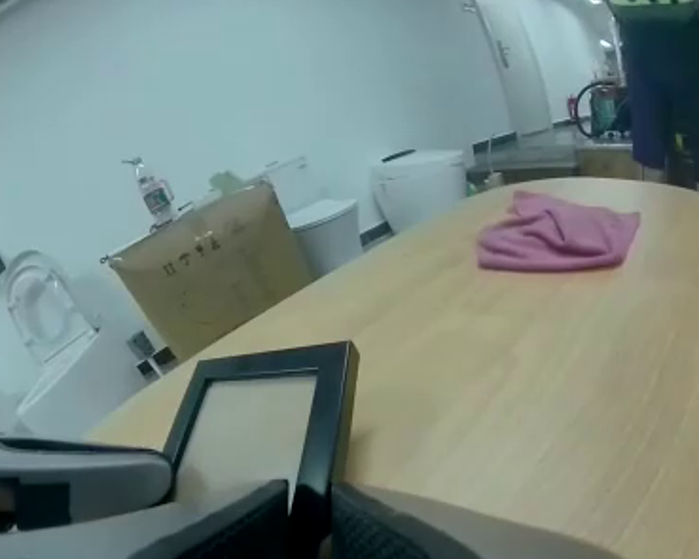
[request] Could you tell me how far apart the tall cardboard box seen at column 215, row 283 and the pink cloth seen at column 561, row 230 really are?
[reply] 82.2 centimetres
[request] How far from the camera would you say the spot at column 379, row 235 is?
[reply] 204.4 centimetres
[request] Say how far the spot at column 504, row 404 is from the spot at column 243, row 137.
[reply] 170.8 centimetres
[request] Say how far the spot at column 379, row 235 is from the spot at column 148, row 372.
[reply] 171.8 centimetres
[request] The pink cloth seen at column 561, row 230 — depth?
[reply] 25.4 centimetres
